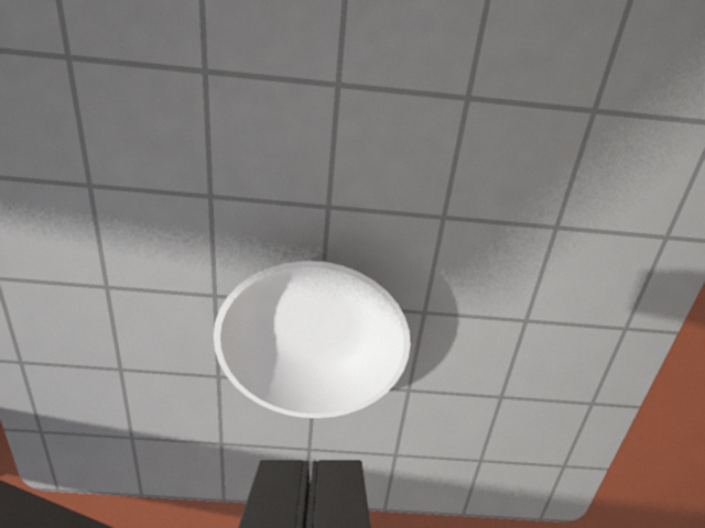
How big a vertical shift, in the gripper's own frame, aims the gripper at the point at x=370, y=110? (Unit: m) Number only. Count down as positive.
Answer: -0.056
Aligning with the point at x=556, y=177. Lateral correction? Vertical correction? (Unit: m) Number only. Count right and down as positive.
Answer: [0.098, -0.027]
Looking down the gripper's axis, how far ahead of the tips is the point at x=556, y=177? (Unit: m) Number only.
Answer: 0.136
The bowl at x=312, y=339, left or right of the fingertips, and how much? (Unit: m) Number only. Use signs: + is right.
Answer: -0.013
